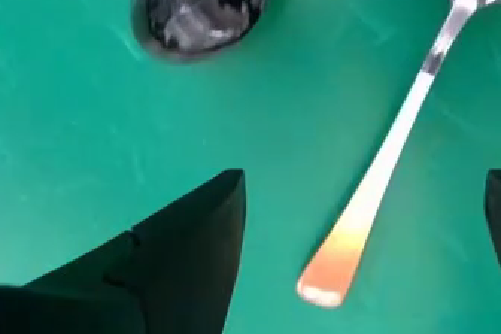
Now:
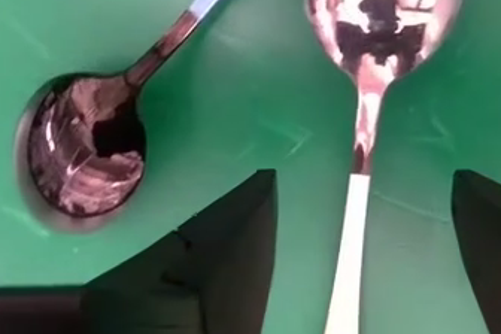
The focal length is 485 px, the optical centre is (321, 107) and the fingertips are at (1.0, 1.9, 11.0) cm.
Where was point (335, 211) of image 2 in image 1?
[393, 100]
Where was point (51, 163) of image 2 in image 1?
out of view
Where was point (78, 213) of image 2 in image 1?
[171, 47]
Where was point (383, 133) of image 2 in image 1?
[456, 47]
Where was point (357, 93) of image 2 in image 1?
[451, 4]
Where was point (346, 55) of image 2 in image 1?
out of view
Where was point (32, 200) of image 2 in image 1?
[138, 25]
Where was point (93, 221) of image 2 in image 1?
[180, 57]
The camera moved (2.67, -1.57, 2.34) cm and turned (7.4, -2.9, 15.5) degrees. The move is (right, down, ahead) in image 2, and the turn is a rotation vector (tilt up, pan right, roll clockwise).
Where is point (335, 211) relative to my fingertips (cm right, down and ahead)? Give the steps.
Match in image 1: (393, 100)
Lens distortion: small
Without the rotation = (393, 100) rotated by (-7.4, 2.9, -15.5) degrees = (422, 140)
Shift in x = 422 - 335 = 87 px
Pixels from centre = 422 - 321 = 101 px
Depth = (focal length * move right - pixels from centre * move ahead) / shift = (485 * 2.67 - 101 * 2.34) / 87 = (1294.95 - 236.34) / 87 = 1058.61 / 87 = 12.2 cm
Right of the camera = (x - centre x) * depth / focal length = (335 - 321) * 12.2 / 485 = 0.4 cm
Down from the camera = (y - centre y) * depth / focal length = (211 - 107) * 12.2 / 485 = 2.6 cm
From the fingertips = (right, down, depth) - fingertips = (0.4, 2.6, 12.2) - (1.0, 1.9, 11.0) = (-0.6, 0.7, 1.2) cm
Would closing now pinch that exact spot? maybe
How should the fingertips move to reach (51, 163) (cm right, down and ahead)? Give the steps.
Match in image 1: out of view, so can't triangulate
Depth: about 10.7 cm
Right of the camera = (x - centre x) * depth / focal length = (51 - 321) * 10.7 / 485 = -6.0 cm
Down from the camera = (y - centre y) * depth / focal length = (163 - 107) * 10.7 / 485 = 1.2 cm
From the fingertips = (right, down, depth) - fingertips = (-6.0, 1.2, 10.7) - (1.0, 1.9, 11.0) = (-7.0, -0.7, -0.3) cm
Would closing now pinch that exact spot? no
